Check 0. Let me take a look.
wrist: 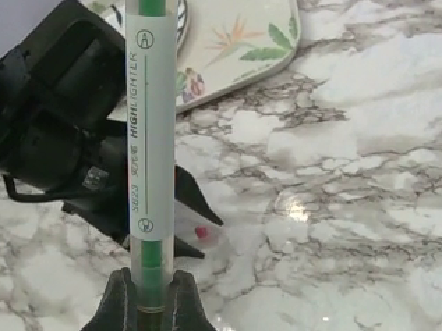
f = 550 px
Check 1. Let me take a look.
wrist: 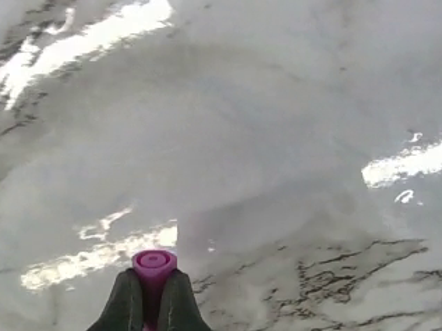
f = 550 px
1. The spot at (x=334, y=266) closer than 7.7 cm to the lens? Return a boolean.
false
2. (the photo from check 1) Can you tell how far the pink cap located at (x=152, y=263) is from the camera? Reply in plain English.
That's 14.1 cm.
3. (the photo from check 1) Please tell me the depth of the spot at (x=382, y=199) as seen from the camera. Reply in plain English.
The depth is 16.8 cm.
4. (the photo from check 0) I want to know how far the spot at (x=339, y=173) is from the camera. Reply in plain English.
The depth is 48.8 cm.
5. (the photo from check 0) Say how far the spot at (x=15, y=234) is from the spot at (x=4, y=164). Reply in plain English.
Close to 33.4 cm.
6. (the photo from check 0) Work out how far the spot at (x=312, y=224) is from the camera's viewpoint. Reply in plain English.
47.1 cm.
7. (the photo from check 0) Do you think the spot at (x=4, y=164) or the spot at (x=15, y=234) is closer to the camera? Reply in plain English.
The spot at (x=4, y=164), by the look of it.
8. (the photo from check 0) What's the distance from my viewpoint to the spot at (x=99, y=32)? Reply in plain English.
Looks like 34.9 cm.
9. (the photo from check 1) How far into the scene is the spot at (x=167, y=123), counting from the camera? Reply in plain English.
Somewhere near 16.8 cm.
